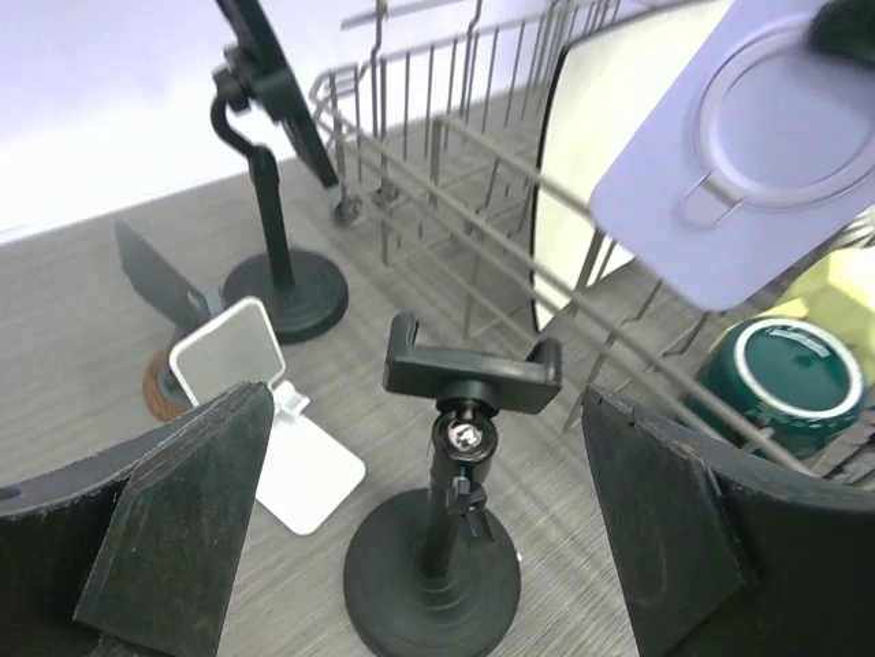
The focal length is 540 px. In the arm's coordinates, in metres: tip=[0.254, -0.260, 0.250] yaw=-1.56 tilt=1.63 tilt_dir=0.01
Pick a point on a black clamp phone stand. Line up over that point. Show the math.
Black clamp phone stand: pixel (432, 561)
Where the gripper would land: (403, 623)
Gap right in the picture ≈ 0.015 m
Gap up in the picture ≈ 0.026 m
Picture right, in the arm's axes = (cos(yaw), sin(yaw)) = (cos(-1.56), sin(-1.56)) = (0.011, -1.000)
Picture up, in the arm's axes = (-sin(yaw), cos(yaw)) = (1.000, 0.011)
Move = gap right * picture right + gap up * picture up = 0.015 * (0.011, -1.000) + 0.026 * (1.000, 0.011) = (0.026, -0.015) m
New position = tip + move = (0.254, -0.260) + (0.026, -0.015) = (0.280, -0.275) m
Distance to move = sqrt(0.026^2 + (-0.015)^2) = 0.030 m
Lined up before the move (within 0.02 m)? 0.030 >= 0.02, so no
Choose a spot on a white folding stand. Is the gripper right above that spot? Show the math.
White folding stand: pixel (311, 472)
Where the gripper would land: (403, 623)
Gap right in the picture ≈ -0.067 m
Gap up in the picture ≈ 0.098 m
Picture right, in the arm's axes = (cos(yaw), sin(yaw)) = (cos(-1.56), sin(-1.56)) = (0.011, -1.000)
Picture up, in the arm's axes = (-sin(yaw), cos(yaw)) = (1.000, 0.011)
Move = gap right * picture right + gap up * picture up = -0.067 * (0.011, -1.000) + 0.098 * (1.000, 0.011) = (0.097, 0.068) m
New position = tip + move = (0.254, -0.260) + (0.097, 0.068) = (0.351, -0.192) m
Distance to move = sqrt(0.097^2 + 0.068^2) = 0.118 m
Lined up (within 0.02 m)? 0.118 >= 0.02, so no
